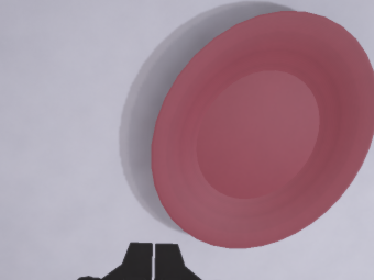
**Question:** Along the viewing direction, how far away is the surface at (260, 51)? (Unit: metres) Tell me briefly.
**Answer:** Close to 0.312 m.

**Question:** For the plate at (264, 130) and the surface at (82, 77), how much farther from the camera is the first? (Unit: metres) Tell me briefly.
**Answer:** 0.077 m, approximately.

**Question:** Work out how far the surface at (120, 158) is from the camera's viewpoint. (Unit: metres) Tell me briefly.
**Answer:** About 0.311 m.

